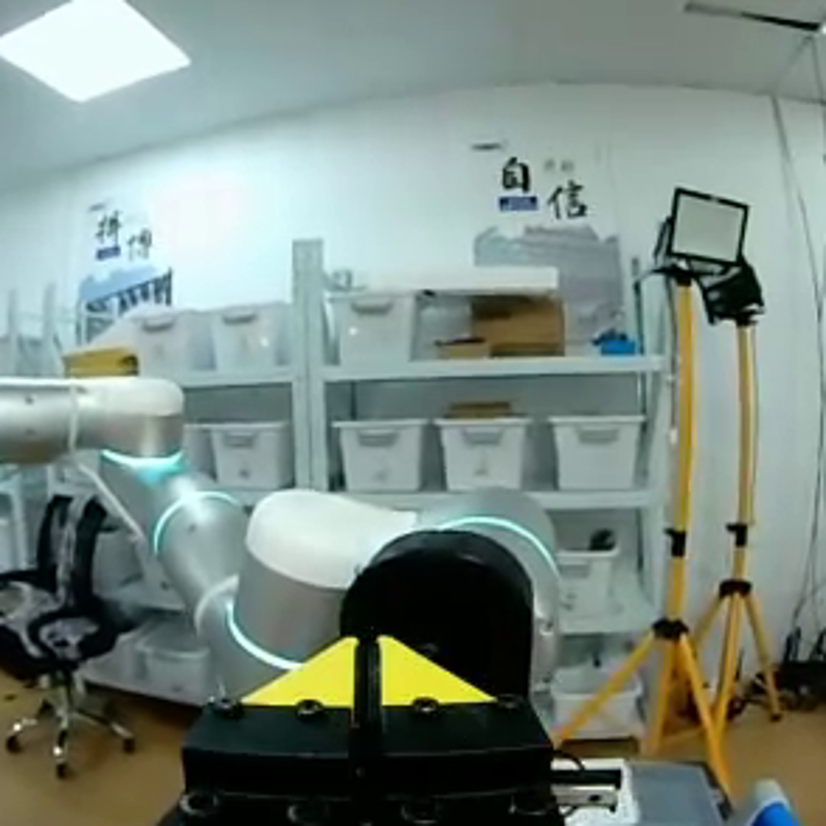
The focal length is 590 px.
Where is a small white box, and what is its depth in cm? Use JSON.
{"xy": [380, 448], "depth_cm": 188.1}
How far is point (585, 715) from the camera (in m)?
1.659
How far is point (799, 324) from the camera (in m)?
1.977
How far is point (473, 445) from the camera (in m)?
1.814
